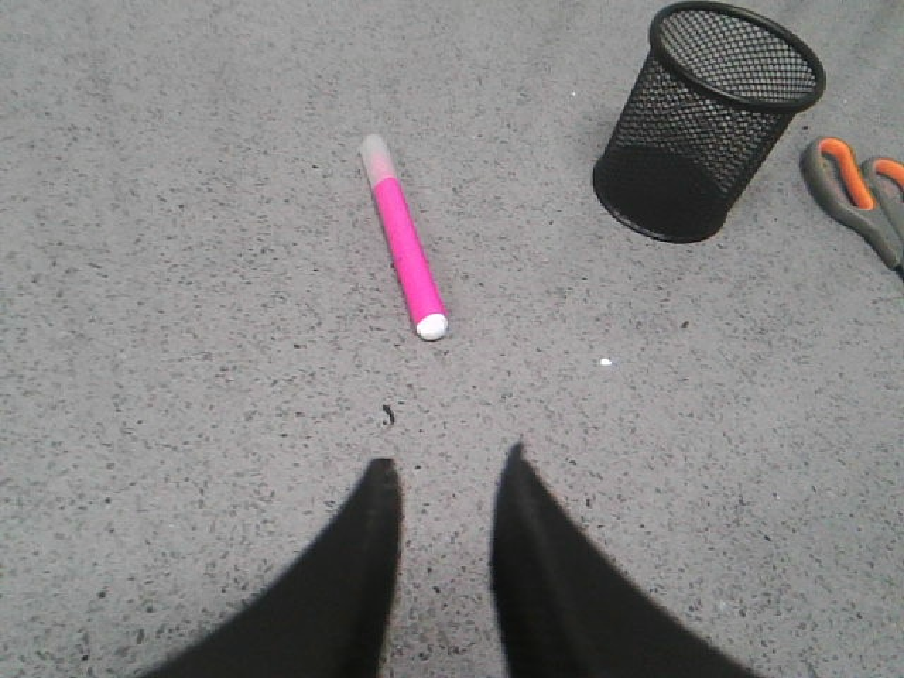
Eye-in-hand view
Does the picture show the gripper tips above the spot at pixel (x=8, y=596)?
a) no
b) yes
b
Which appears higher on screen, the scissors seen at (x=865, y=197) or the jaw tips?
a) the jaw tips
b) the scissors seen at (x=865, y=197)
b
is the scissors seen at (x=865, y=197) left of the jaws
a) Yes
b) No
b
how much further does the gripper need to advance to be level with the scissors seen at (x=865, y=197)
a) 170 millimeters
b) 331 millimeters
b
